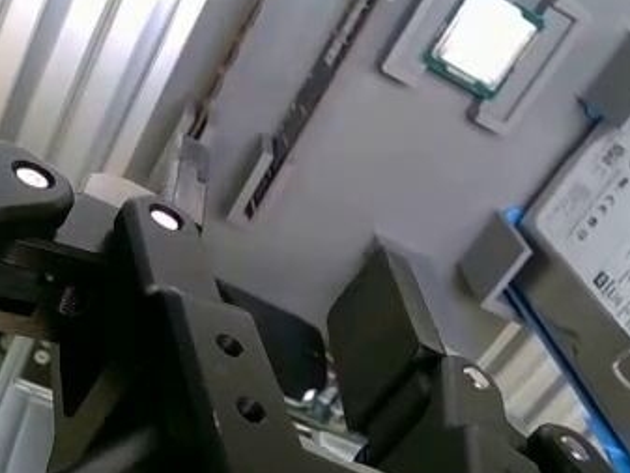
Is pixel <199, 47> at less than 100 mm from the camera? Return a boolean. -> false
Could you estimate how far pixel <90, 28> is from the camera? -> The depth of pixel <90, 28> is 299 mm.
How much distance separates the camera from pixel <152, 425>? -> The z-distance from the camera to pixel <152, 425> is 82 mm.
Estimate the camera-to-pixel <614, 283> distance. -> Pixel <614, 283> has a depth from the camera of 285 mm.
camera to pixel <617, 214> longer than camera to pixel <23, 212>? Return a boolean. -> true
